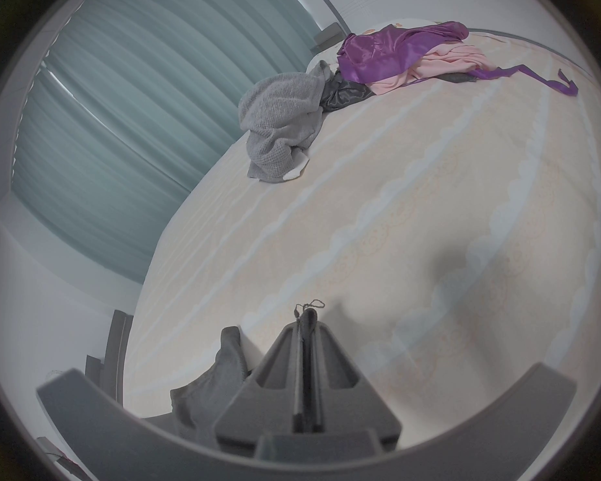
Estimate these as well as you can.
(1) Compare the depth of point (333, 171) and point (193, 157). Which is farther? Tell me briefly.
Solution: Point (193, 157) is farther.
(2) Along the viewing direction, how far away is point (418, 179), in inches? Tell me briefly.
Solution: It's about 4.3 in away.
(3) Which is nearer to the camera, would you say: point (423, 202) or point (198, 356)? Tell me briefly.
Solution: That's point (423, 202).
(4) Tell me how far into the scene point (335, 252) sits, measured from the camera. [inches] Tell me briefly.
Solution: 5.0 in from the camera.
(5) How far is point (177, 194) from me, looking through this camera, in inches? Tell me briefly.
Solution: Depth: 50.4 in.
